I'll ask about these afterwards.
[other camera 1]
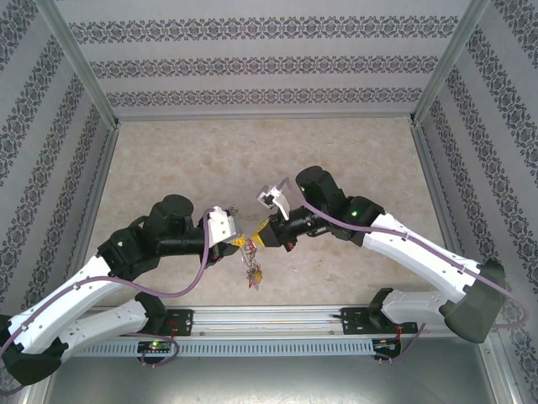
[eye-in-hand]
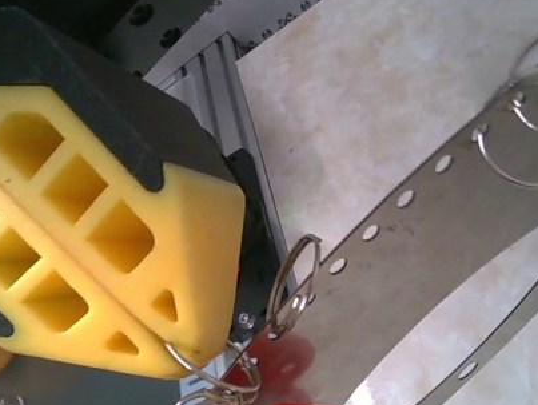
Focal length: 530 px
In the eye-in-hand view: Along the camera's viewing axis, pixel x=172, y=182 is 9.0 cm out.
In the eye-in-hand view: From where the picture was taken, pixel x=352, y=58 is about 52.6 cm away.
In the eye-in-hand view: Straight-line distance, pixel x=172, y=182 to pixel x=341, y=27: 51.0 cm.
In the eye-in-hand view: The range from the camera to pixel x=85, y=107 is 8.8 cm.
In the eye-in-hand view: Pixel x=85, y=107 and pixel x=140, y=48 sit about 5.7 cm from each other.
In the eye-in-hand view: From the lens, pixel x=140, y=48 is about 14.0 cm away.
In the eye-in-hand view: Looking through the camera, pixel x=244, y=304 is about 43.0 cm away.
